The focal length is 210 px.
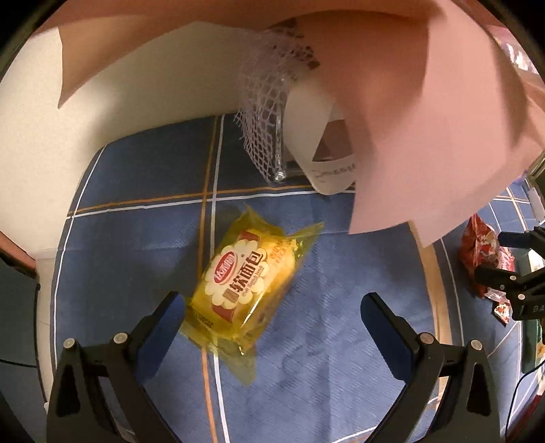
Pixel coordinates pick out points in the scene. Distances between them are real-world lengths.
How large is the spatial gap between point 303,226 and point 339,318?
0.08 meters

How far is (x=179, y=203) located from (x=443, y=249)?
28.1 centimetres

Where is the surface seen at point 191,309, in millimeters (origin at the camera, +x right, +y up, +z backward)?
(-49, -46, -114)

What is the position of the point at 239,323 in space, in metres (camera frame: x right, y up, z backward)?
(-0.017, -0.048, -0.104)

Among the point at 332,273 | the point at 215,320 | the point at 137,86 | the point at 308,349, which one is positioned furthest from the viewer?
the point at 137,86

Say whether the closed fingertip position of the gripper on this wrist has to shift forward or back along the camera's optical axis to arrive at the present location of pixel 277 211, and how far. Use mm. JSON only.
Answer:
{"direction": "forward", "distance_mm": 53}

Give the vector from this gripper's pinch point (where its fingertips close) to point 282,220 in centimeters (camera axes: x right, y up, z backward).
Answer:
(1.0, 4.6, -4.8)

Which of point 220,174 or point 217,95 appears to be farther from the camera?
point 217,95

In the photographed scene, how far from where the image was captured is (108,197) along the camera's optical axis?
0.19 m

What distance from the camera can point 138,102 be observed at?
204 mm

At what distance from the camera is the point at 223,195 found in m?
0.19

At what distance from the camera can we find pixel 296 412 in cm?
11.0

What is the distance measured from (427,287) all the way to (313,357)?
0.13m

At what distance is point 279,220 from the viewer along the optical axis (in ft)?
0.59

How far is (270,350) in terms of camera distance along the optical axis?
132mm

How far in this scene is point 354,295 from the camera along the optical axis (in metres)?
0.15

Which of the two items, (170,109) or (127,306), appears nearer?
(127,306)

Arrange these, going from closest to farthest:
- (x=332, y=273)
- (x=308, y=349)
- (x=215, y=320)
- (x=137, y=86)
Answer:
(x=215, y=320) < (x=308, y=349) < (x=332, y=273) < (x=137, y=86)

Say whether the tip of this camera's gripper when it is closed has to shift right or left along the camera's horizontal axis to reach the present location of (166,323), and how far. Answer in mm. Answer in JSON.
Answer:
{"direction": "left", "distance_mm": 48}

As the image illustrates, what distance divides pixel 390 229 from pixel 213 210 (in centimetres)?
16.9

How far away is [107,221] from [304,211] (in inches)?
8.13

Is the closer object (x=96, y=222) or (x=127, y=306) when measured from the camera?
(x=127, y=306)

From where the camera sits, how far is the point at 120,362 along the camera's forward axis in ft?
0.15

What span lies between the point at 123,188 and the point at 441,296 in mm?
360

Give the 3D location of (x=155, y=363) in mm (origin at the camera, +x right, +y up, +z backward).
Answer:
(-48, -53, -64)

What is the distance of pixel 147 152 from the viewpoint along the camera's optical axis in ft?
0.72

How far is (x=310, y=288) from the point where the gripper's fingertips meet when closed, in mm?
38
